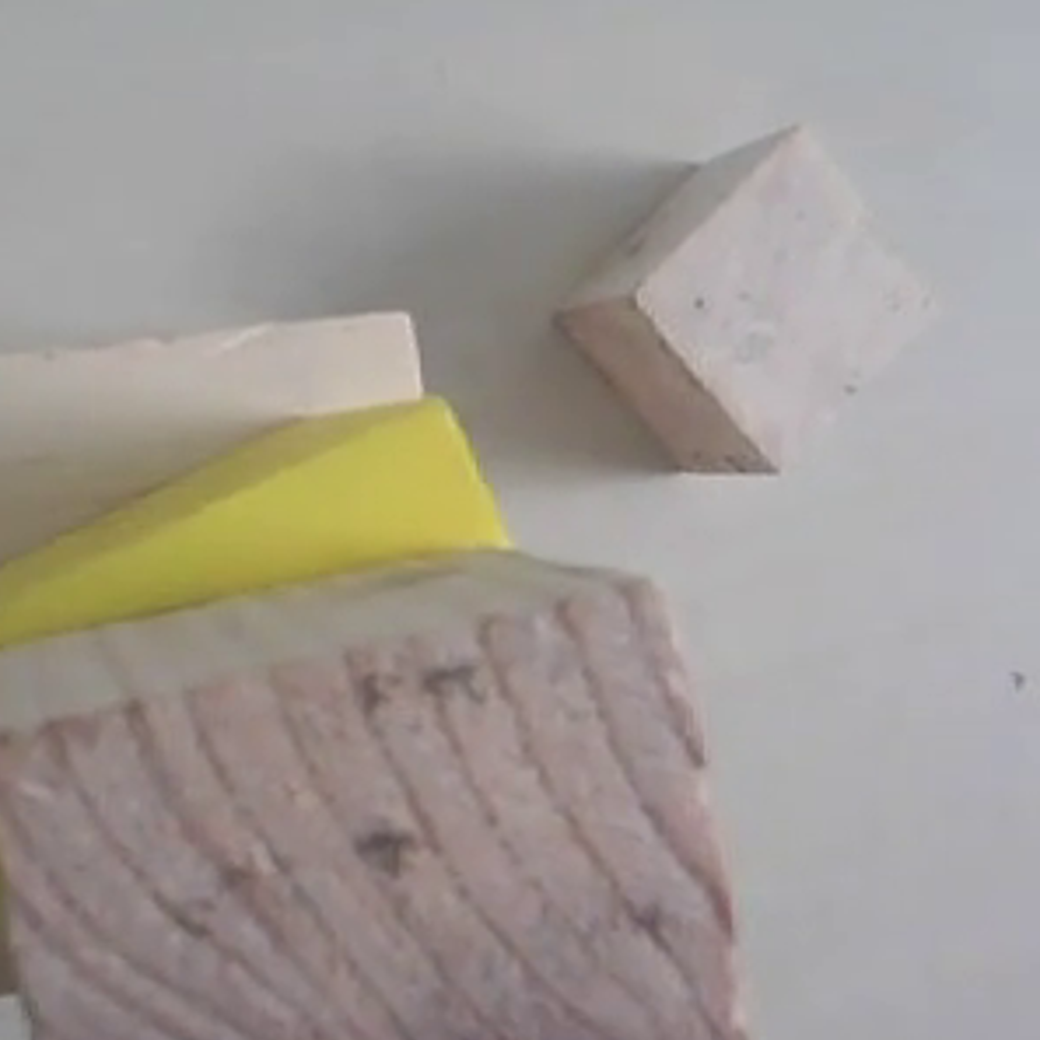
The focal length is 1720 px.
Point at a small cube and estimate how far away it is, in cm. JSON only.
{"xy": [754, 302], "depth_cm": 27.3}
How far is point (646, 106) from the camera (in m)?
0.303
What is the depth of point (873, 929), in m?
0.341
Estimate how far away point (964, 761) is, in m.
0.340
